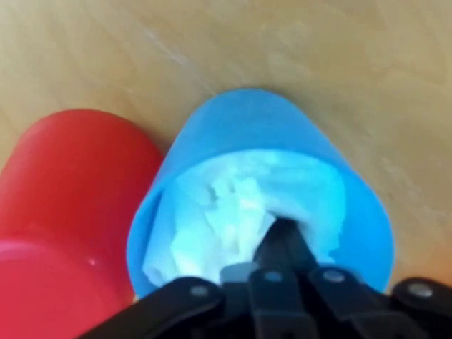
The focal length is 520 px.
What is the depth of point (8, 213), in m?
0.167
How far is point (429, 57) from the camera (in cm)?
20.2
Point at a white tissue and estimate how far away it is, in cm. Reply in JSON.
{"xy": [251, 187], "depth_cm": 15.8}
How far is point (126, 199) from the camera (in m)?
0.187
